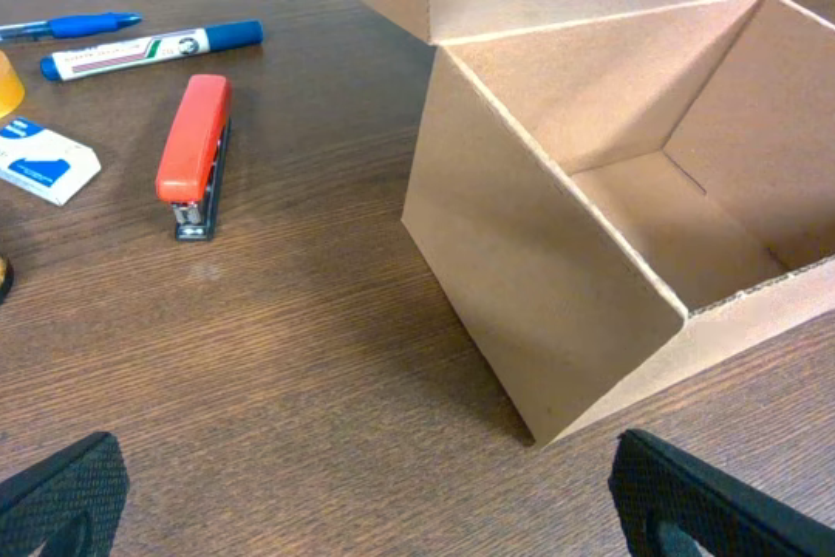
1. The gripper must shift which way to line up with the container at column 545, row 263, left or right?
Right.
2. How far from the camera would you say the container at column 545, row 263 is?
Roughly 166 millimetres.
